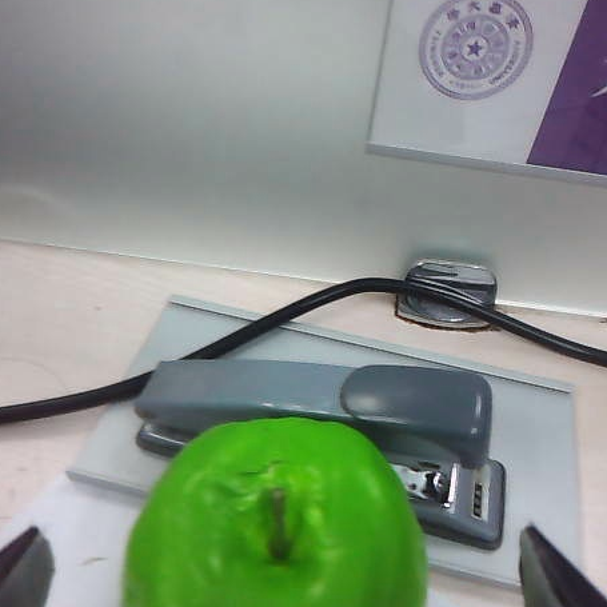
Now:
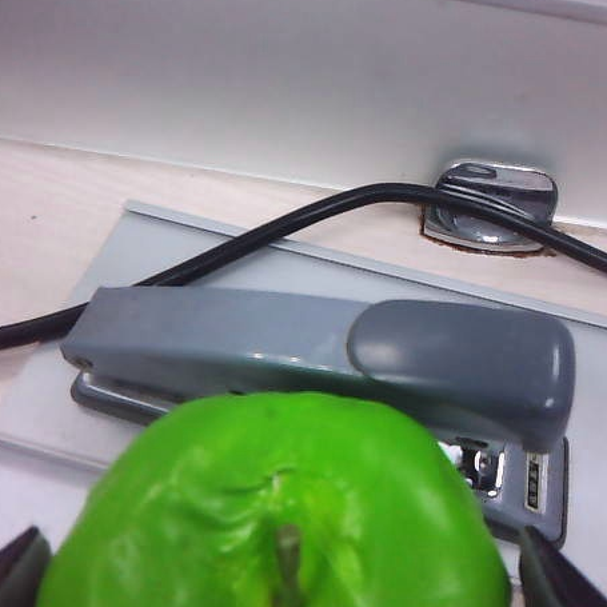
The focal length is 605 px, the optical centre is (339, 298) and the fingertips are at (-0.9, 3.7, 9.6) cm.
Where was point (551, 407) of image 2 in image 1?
[475, 434]
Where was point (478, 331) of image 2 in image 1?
[428, 385]
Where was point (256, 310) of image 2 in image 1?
[277, 374]
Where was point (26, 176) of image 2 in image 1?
[90, 277]
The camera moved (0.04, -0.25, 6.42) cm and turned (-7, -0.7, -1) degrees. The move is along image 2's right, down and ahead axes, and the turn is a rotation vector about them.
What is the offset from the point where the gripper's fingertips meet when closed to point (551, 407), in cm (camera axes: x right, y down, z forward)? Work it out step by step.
In image 1: (475, 434)
Lens distortion: small
Without the rotation = (475, 434) rotated by (7, 0.7, 1) degrees = (478, 361)
Shift in x = 478 − 551 = -73 px
Pixels from centre = 478 − 339 = 139 px
Depth = (focal length × move right − pixels from centre × move ahead) ÷ shift = (605 × 0.04 − 139 × 6.42) ÷ (-73) = (24.2 − 892.38) ÷ (-73) = -868.18 ÷ (-73) = 11.9 cm
Right of the camera = (x − centre x) × depth ÷ focal length = (551 − 339) × 11.9 ÷ 605 = 4.2 cm
Down from the camera = (y − centre y) × depth ÷ focal length = (407 − 298) × 11.9 ÷ 605 = 2.1 cm
Offset = (right, down, depth) − fingertips = (4.2, 2.1, 11.9) − (-0.9, 3.7, 9.6) = (5.1, -1.6, 2.3) cm
Would the fingertips close on that exact spot? no
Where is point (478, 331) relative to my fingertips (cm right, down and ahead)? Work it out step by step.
In image 1: (428, 385)
Lens distortion: small
Without the rotation = (428, 385) rotated by (7, 0.7, 1) degrees = (434, 312)
Shift in x = 434 − 478 = -44 px
Pixels from centre = 434 − 339 = 95 px
Depth = (focal length × move right − pixels from centre × move ahead) ÷ shift = (605 × 0.04 − 95 × 6.42) ÷ (-44) = (24.2 − 609.9) ÷ (-44) = -585.7 ÷ (-44) = 13.3 cm
Right of the camera = (x − centre x) × depth ÷ focal length = (478 − 339) × 13.3 ÷ 605 = 3.1 cm
Down from the camera = (y − centre y) × depth ÷ focal length = (331 − 298) × 13.3 ÷ 605 = 0.7 cm
Offset = (right, down, depth) − fingertips = (3.1, 0.7, 13.3) − (-0.9, 3.7, 9.6) = (4.0, -3.0, 3.7) cm
Would the fingertips close on that exact spot? no
